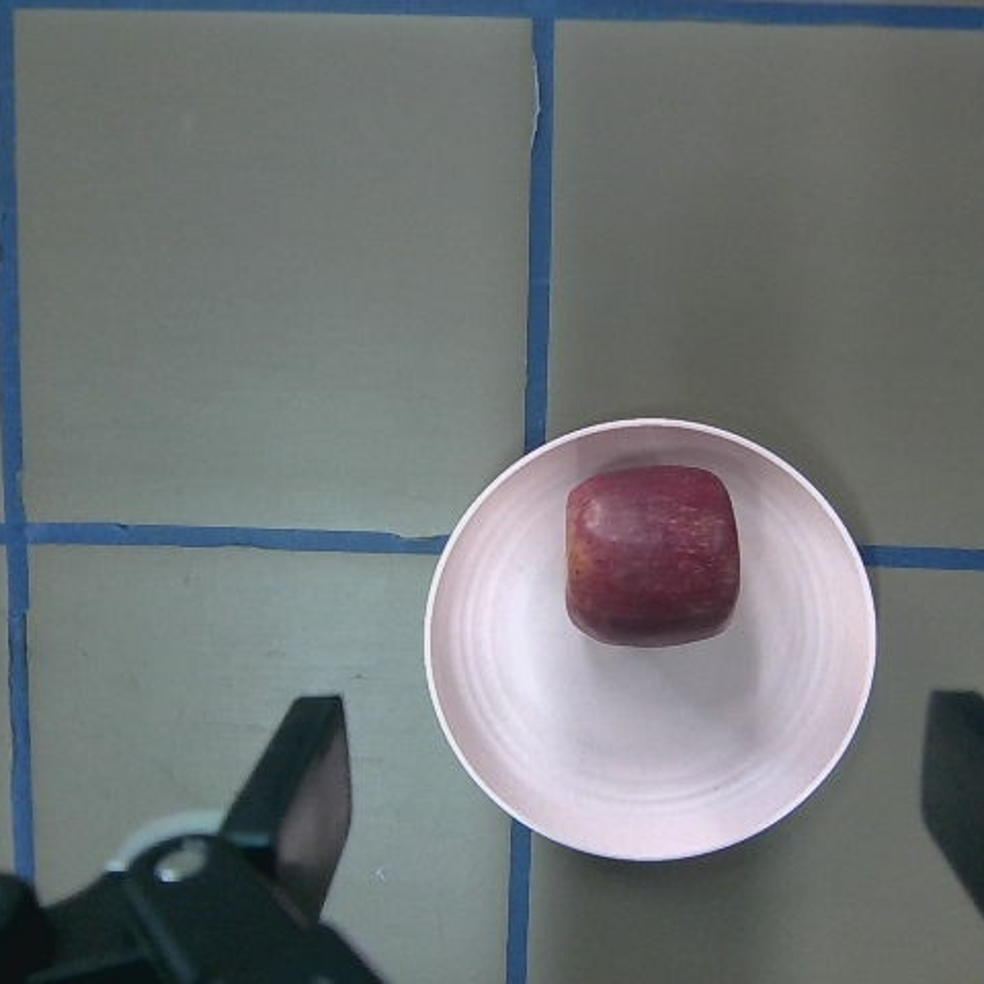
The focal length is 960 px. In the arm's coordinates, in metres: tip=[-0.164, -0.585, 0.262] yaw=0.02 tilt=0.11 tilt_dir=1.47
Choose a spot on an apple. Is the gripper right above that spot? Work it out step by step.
Apple: pixel (650, 531)
Going straight down, the gripper lands at: (600, 536)
Offset right in the image: about 0.019 m
Offset up in the image: about 0.002 m
Image right, in the arm's axes = (cos(yaw), sin(yaw)) = (cos(0.02), sin(0.02)) = (1.000, 0.020)
Image up, in the arm's axes = (-sin(yaw), cos(yaw)) = (-0.020, 1.000)
Move = offset right * image right + offset up * image up = 0.019 * (1.000, 0.020) + 0.002 * (-0.020, 1.000) = (0.019, 0.002) m
Goal = tip + move = (-0.164, -0.585) + (0.019, 0.002) = (-0.145, -0.583) m
Length of the move = sqrt(0.019^2 + 0.002^2) = 0.019 m
Lined up (within 0.02 m)? 0.019 < 0.02, so yes
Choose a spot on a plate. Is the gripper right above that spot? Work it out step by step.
Plate: pixel (626, 753)
Going straight down, the gripper lands at: (600, 536)
Offset right in the image: about 0.013 m
Offset up in the image: about -0.113 m
Image right, in the arm's axes = (cos(yaw), sin(yaw)) = (cos(0.02), sin(0.02)) = (1.000, 0.020)
Image up, in the arm's axes = (-sin(yaw), cos(yaw)) = (-0.020, 1.000)
Move = offset right * image right + offset up * image up = 0.013 * (1.000, 0.020) + (-0.113) * (-0.020, 1.000) = (0.015, -0.113) m
Goal = tip + move = (-0.164, -0.585) + (0.015, -0.113) = (-0.149, -0.698) m
Length of the move = sqrt(0.015^2 + (-0.113)^2) = 0.114 m
Lined up (within 0.02 m)? 0.114 >= 0.02, so no
